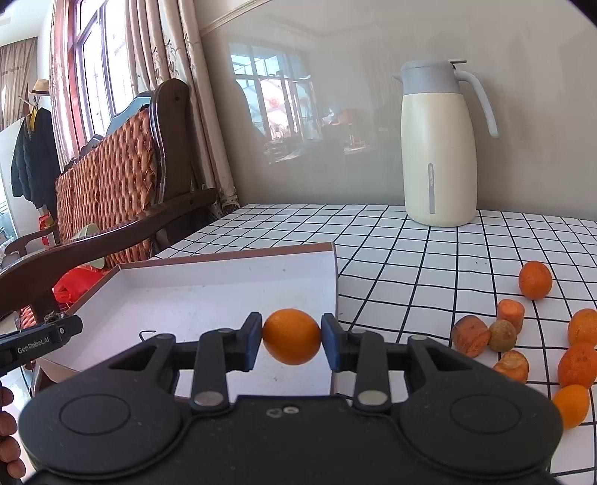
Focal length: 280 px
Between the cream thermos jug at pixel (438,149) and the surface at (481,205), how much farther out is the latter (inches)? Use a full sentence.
The offset in depth of the surface at (481,205) relative to the cream thermos jug at pixel (438,149) is 4.2 inches.

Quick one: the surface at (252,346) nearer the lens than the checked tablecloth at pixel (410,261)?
yes

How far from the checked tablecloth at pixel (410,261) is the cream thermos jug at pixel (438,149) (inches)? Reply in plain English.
Straight-line distance, the cream thermos jug at pixel (438,149) to the checked tablecloth at pixel (410,261): 7.1 inches.

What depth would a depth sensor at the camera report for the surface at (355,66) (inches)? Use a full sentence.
The range from the camera to the surface at (355,66) is 18.6 inches.

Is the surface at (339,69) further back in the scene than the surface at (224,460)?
yes

